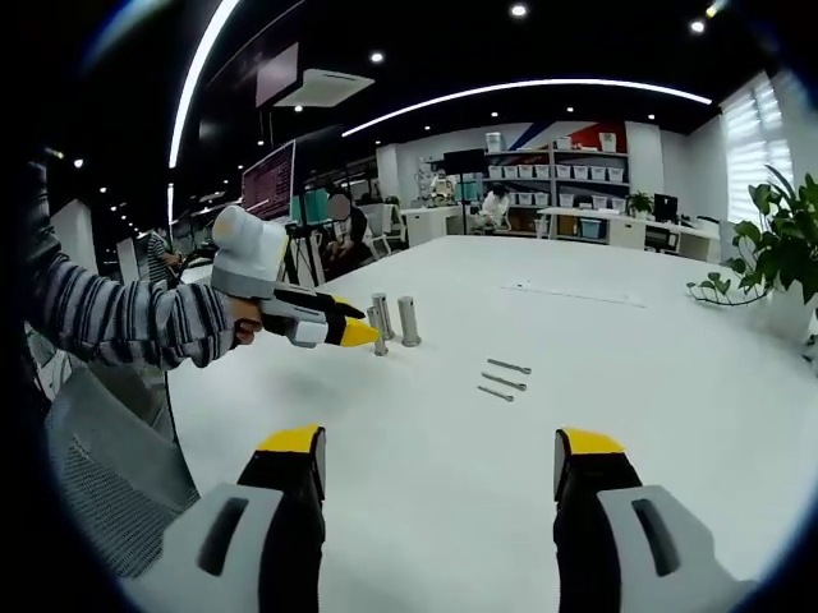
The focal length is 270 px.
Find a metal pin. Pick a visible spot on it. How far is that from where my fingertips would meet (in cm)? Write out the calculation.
Where the fingertips would meet: pixel (433, 436), depth ≈ 12.5 cm
Metal pin: pixel (404, 303), depth ≈ 33.4 cm
Ahead = object depth − fingertip depth = 33.4 − 12.5 = 20.9 cm
Right of the fingertips ≈ -3.0 cm
Down from the fingertips ≈ -7.3 cm
Total distance = √(ahead² + right² + down²) = √(20.9² + (-3.0)² + (-7.3)²) = 22.3 cm
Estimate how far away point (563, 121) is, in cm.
377.0
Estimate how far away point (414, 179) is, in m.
5.84
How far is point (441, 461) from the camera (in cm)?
18.7
